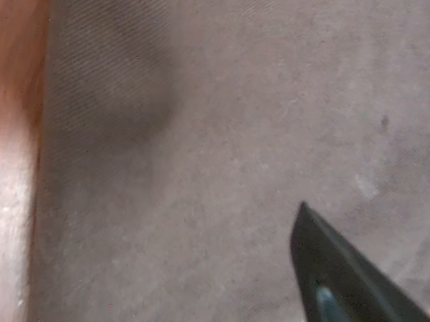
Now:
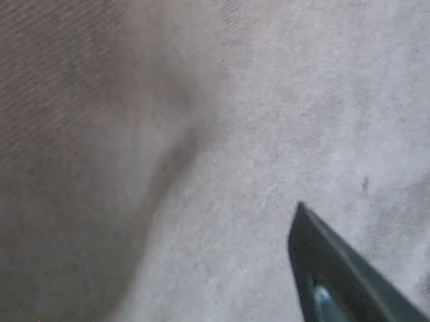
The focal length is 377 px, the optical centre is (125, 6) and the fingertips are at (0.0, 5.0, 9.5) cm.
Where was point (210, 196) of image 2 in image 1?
[235, 94]
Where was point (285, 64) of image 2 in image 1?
out of view
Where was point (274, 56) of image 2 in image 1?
out of view
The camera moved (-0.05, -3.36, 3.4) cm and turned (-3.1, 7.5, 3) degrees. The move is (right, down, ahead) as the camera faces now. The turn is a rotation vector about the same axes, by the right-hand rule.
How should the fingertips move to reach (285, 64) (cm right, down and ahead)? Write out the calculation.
Match in image 1: out of view, so can't triangulate
Depth by eye ≈ 12.8 cm
Right of the camera ≈ 5.4 cm
Down from the camera ≈ 1.8 cm
From the fingertips = (right, down, depth) - fingertips = (5.4, 1.8, 12.8) - (0.0, 5.0, 9.5) = (5.4, -3.2, 3.3) cm
If I closed now, would that point be between the fingertips? no
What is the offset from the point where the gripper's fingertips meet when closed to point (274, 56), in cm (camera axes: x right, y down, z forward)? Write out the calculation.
Match in image 1: out of view, so can't triangulate
Depth by eye ≈ 12.6 cm
Right of the camera = (x - centre x) · depth / focal length = (274 - 125) · 12.6 / 377 = 5.0 cm
Down from the camera = (y - centre y) · depth / focal length = (56 - 6) · 12.6 / 377 = 1.7 cm
From the fingertips = (right, down, depth) - fingertips = (5.0, 1.7, 12.6) - (0.0, 5.0, 9.5) = (5.0, -3.3, 3.1) cm
If I closed now, would that point be between the fingertips? no
